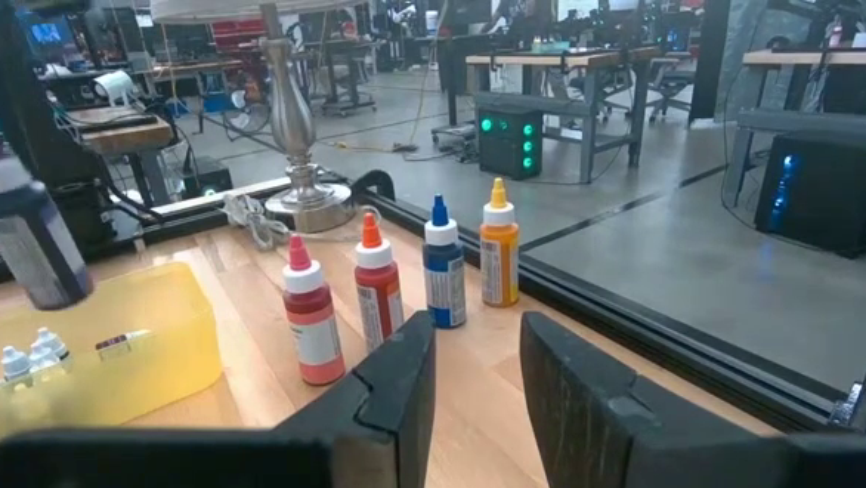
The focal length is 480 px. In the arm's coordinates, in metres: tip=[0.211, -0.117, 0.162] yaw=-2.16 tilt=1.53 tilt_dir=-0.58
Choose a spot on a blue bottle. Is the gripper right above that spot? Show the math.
Blue bottle: at (444, 256)
Spot straight below the gripper: below the image
Gap right in the image: about -0.003 m
Gap up in the image: about 0.278 m
Image right, in the arm's axes = (cos(yaw), sin(yaw)) = (cos(-2.16), sin(-2.16)) = (-0.556, -0.831)
Image up, in the arm's axes = (-sin(yaw), cos(yaw)) = (0.831, -0.556)
Move = gap right * image right + gap up * image up = -0.003 * (-0.556, -0.831) + 0.278 * (0.831, -0.556) = (0.233, -0.152) m
Target = tip + move = (0.211, -0.117) + (0.233, -0.152) = (0.444, -0.269) m
Length of the move = sqrt(0.233^2 + (-0.152)^2) = 0.278 m
Lined up (within 0.02 m)? 0.278 >= 0.02, so no
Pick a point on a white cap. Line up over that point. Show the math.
White cap: at (302, 280)
Spot straight below the gripper: below the image
Gap right in the image: about -0.105 m
Gap up in the image: about 0.210 m
Image right, in the arm's axes = (cos(yaw), sin(yaw)) = (cos(-2.16), sin(-2.16)) = (-0.556, -0.831)
Image up, in the arm's axes = (-sin(yaw), cos(yaw)) = (0.831, -0.556)
Move = gap right * image right + gap up * image up = -0.105 * (-0.556, -0.831) + 0.210 * (0.831, -0.556) = (0.233, -0.030) m
Target = tip + move = (0.211, -0.117) + (0.233, -0.030) = (0.444, -0.147) m
Length of the move = sqrt(0.233^2 + (-0.030)^2) = 0.235 m
Lined up to begin with (within 0.02 m)? 0.235 >= 0.02, so no
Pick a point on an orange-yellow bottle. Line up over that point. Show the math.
Orange-yellow bottle: at (498, 228)
Spot straight below the gripper: below the image
Gap right in the image: about 0.047 m
Gap up in the image: about 0.313 m
Image right, in the arm's axes = (cos(yaw), sin(yaw)) = (cos(-2.16), sin(-2.16)) = (-0.556, -0.831)
Image up, in the arm's axes = (-sin(yaw), cos(yaw)) = (0.831, -0.556)
Move = gap right * image right + gap up * image up = 0.047 * (-0.556, -0.831) + 0.313 * (0.831, -0.556) = (0.234, -0.213) m
Target = tip + move = (0.211, -0.117) + (0.234, -0.213) = (0.445, -0.330) m
Length of the move = sqrt(0.234^2 + (-0.213)^2) = 0.316 m
Lined up to begin with (within 0.02 m)? 0.316 >= 0.02, so no
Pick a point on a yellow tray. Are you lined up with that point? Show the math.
Yellow tray: at (92, 391)
Spot straight below the gripper: below the image
Gap right in the image: about -0.250 m
Gap up in the image: about 0.169 m
Image right, in the arm's axes = (cos(yaw), sin(yaw)) = (cos(-2.16), sin(-2.16)) = (-0.556, -0.831)
Image up, in the arm's axes = (-sin(yaw), cos(yaw)) = (0.831, -0.556)
Move = gap right * image right + gap up * image up = -0.250 * (-0.556, -0.831) + 0.169 * (0.831, -0.556) = (0.279, 0.114) m
Target = tip + move = (0.211, -0.117) + (0.279, 0.114) = (0.490, -0.003) m
Length of the move = sqrt(0.279^2 + 0.114^2) = 0.301 m
Lined up (within 0.02 m)? 0.301 >= 0.02, so no
